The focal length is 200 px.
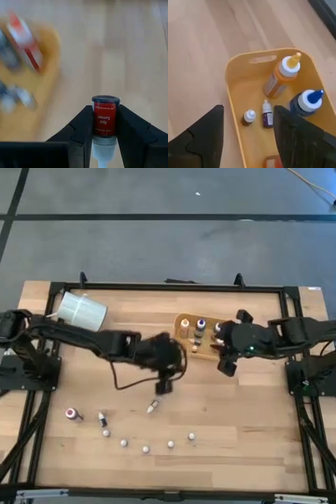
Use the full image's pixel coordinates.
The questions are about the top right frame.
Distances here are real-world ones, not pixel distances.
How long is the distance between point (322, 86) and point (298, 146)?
0.247m

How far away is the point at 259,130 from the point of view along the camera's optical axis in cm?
33.7

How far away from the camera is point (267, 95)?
36.1cm

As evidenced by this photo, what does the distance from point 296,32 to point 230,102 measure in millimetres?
243

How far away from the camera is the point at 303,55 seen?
32.8 cm

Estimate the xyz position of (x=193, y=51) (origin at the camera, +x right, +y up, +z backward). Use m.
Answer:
(-0.117, 0.065, -0.377)

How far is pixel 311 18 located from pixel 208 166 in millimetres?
468

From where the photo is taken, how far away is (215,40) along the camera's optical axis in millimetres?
397

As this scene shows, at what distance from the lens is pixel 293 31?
44.7 centimetres

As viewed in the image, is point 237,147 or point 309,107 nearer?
point 309,107

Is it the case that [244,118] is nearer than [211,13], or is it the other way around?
[244,118]

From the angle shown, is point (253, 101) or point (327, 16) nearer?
point (253, 101)

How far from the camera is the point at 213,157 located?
0.078 metres

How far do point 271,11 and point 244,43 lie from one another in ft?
0.372

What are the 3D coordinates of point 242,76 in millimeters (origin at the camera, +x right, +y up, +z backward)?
(-17, 14, -351)

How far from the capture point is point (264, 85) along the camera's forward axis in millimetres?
366

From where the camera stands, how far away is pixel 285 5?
1.558ft
